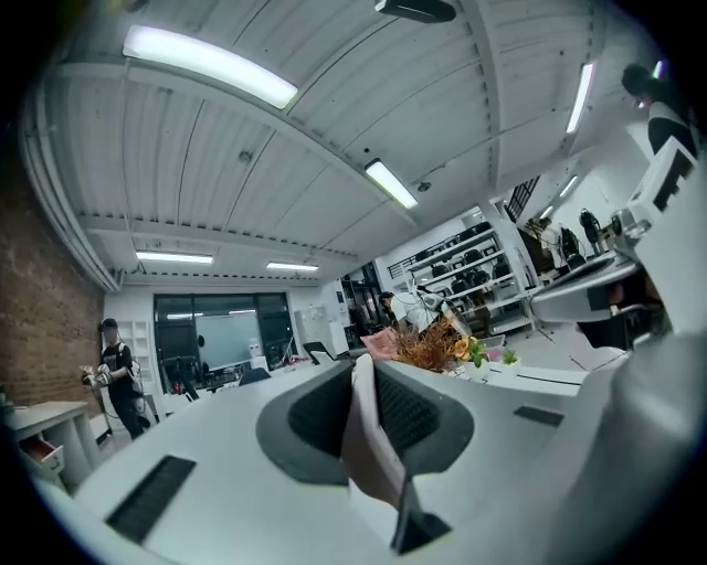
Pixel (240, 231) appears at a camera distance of 225.5 centimetres.
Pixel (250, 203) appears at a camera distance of 186.0 centimetres.
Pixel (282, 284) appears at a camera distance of 443.2 centimetres.
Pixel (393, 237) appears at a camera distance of 394.9 centimetres.
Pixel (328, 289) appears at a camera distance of 516.3 centimetres.
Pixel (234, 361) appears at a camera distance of 311.6 centimetres.
